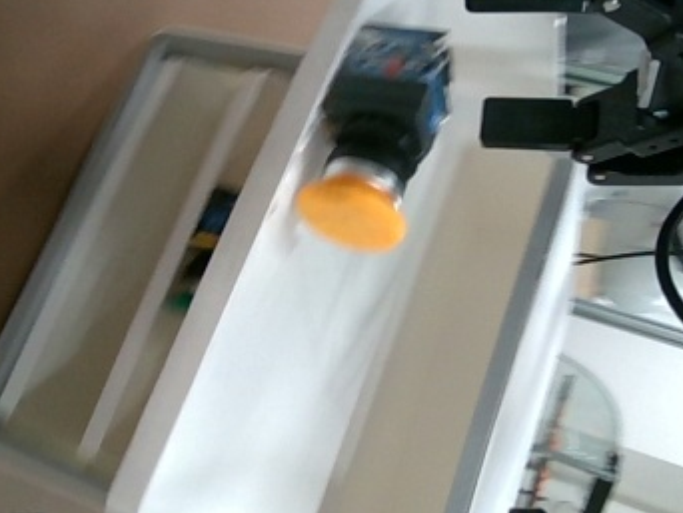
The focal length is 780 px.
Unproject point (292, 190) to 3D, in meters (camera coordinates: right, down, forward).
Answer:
(-0.016, -0.022, 0.258)

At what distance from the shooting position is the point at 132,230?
1.592ft

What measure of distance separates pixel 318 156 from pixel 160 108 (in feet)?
0.864

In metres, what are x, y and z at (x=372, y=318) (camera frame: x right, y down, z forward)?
(0.015, 0.031, 0.390)

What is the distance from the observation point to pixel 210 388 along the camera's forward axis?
24.0 centimetres

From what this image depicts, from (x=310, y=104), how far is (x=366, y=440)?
0.695 feet

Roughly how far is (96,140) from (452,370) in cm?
26.3

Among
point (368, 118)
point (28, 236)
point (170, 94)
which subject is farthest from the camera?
point (170, 94)

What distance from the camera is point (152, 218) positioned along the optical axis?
49.0 centimetres

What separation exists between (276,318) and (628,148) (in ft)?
0.603

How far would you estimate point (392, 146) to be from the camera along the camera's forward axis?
0.856 ft

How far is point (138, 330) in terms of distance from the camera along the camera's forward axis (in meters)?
0.437

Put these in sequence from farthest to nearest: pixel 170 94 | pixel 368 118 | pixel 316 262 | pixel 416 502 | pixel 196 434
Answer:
pixel 170 94, pixel 416 502, pixel 316 262, pixel 368 118, pixel 196 434

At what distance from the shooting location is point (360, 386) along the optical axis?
0.398 metres

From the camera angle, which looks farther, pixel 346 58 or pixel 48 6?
pixel 48 6

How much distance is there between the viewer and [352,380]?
0.383 metres

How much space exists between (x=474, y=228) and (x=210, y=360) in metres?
0.235

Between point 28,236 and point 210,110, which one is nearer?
point 28,236

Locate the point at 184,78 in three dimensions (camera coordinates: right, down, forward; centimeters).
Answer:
(-10.3, -11.7, 50.3)

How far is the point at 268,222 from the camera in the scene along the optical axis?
24.6 centimetres

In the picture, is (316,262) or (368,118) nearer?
(368,118)

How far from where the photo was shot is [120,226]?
0.483 meters

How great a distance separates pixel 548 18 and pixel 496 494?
0.250 m
